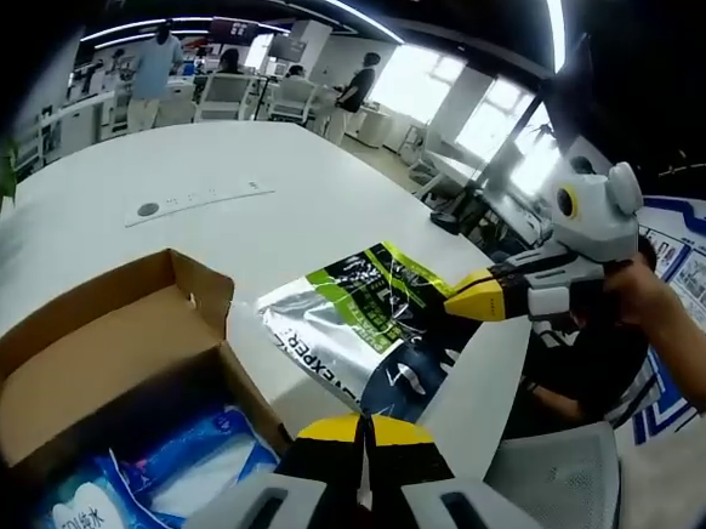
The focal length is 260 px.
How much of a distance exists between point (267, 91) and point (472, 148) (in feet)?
10.66

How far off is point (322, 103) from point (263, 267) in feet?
11.37

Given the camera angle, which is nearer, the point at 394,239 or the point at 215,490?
the point at 215,490

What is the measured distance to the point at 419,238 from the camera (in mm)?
557

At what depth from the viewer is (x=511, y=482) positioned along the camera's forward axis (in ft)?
0.58

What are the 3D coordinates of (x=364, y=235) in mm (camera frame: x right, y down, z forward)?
(21, -53, 471)

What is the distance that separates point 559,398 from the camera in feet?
1.85

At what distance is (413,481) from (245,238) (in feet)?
1.18

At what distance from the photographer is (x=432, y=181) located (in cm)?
202.1

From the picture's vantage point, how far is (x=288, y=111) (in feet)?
8.74

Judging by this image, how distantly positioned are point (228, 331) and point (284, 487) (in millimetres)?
221

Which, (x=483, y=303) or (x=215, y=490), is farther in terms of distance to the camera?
(x=483, y=303)

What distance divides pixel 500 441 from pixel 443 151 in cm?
433.9

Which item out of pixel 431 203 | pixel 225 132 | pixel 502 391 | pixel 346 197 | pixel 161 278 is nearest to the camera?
pixel 161 278

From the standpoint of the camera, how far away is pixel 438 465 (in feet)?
0.18

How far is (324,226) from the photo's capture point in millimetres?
446

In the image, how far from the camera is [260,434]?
5.30 inches

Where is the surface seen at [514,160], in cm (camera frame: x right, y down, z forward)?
(64.2, -44.7, 82.8)

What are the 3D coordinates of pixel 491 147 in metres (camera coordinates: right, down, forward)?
(2.235, -2.026, 3.476)

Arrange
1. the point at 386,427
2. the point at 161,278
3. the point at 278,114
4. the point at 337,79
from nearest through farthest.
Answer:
the point at 386,427, the point at 161,278, the point at 278,114, the point at 337,79

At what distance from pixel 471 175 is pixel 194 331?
2.40 m

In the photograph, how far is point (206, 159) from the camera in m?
0.50
